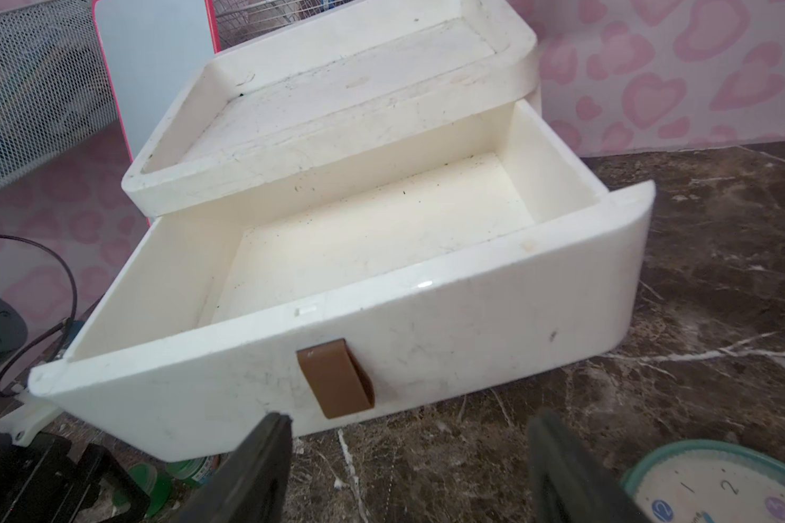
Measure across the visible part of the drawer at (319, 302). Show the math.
True size ~ 25.4 cm
Opposite edges: (32, 393), (653, 197)
Apparent size = sqrt((653 - 32)**2 + (393 - 197)**2) = 651 px
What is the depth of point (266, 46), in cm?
34.9
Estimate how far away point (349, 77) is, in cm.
29.7
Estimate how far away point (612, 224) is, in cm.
12.2
